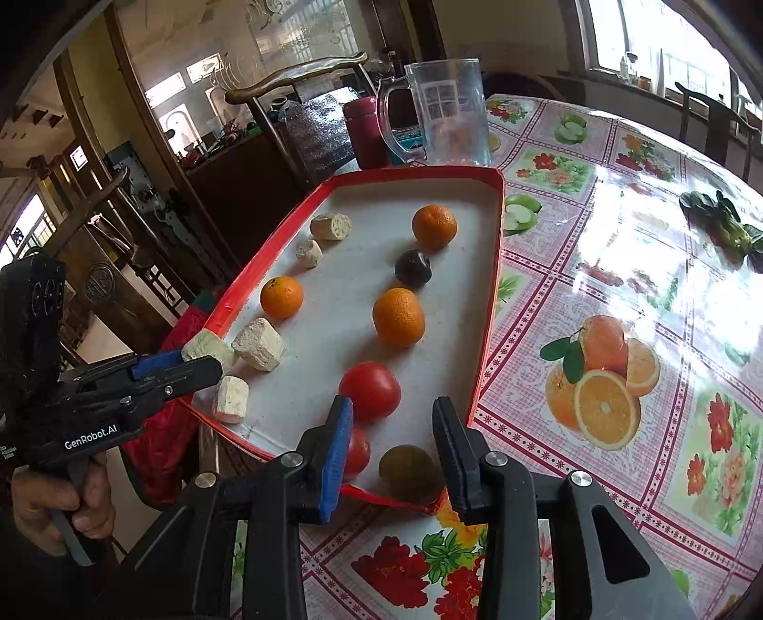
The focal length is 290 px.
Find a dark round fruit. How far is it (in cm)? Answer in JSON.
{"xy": [411, 267], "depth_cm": 20.0}
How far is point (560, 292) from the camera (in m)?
0.18
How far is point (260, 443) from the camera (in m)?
0.16
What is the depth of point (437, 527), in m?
0.12
